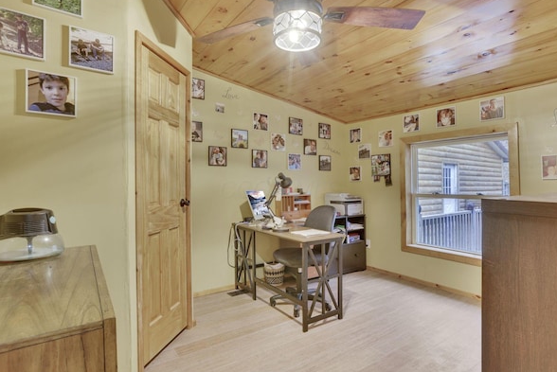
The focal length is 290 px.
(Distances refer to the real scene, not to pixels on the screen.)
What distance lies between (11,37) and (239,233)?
8.25ft

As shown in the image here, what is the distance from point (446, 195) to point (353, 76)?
5.93 ft

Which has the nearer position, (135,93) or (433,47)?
(135,93)

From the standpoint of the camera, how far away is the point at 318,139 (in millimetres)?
4249

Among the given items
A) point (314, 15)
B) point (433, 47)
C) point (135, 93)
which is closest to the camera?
point (314, 15)

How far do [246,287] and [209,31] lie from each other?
262cm

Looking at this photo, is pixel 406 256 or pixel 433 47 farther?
pixel 406 256

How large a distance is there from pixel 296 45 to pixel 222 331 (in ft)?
7.36

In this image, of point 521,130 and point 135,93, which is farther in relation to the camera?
point 521,130

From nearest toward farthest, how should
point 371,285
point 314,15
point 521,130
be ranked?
point 314,15, point 521,130, point 371,285

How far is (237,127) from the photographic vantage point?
3.50m

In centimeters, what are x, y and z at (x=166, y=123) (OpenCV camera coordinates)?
(-85, -47, 223)

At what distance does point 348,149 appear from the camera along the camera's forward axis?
14.7 feet

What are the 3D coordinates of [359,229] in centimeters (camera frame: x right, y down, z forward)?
(114, 61, 413)

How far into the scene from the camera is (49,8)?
61.8 inches

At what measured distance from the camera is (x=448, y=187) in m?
3.51

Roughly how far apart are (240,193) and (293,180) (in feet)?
2.65

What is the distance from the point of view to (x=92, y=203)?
5.50 feet

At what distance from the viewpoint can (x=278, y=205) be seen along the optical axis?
146 inches

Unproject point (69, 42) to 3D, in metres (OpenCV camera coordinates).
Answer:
(-1.13, -0.78, 1.61)

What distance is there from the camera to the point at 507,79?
105 inches

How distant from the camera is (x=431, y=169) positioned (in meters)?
3.67

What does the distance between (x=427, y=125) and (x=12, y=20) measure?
371 cm
